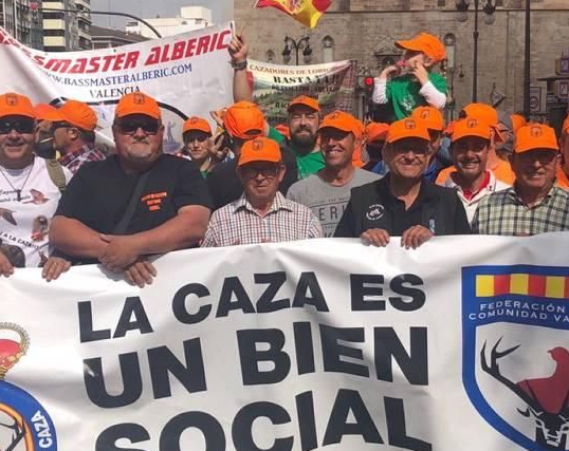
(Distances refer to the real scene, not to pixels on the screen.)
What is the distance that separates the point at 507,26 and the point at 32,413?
236ft

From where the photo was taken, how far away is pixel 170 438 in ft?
12.3

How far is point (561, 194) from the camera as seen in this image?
151 inches

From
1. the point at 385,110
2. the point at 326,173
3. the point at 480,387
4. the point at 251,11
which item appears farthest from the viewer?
the point at 251,11

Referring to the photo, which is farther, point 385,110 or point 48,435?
point 385,110

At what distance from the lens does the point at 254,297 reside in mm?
3835

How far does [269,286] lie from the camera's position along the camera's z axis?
384 centimetres

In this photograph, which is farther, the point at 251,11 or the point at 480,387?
the point at 251,11

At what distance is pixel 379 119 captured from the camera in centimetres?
640

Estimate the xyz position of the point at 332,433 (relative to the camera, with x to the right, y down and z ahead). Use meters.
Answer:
(0.21, 0.91, 3.80)

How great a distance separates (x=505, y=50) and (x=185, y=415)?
71.6 metres

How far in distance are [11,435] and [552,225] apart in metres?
2.47

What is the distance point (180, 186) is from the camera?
3982 millimetres

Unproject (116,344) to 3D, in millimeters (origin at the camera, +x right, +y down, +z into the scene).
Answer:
(-716, 512, 3789)

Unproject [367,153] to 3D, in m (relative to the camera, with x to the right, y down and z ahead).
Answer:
(0.69, -0.59, 7.27)

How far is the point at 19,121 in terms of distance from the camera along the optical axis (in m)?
4.45

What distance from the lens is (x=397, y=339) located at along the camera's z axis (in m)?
3.77

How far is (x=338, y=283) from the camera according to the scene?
12.6ft

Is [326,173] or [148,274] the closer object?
[148,274]

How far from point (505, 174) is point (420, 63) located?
3.66ft

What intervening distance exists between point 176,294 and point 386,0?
76.3m

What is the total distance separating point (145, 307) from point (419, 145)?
4.67 ft

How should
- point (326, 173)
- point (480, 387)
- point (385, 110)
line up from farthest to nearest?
point (385, 110), point (326, 173), point (480, 387)
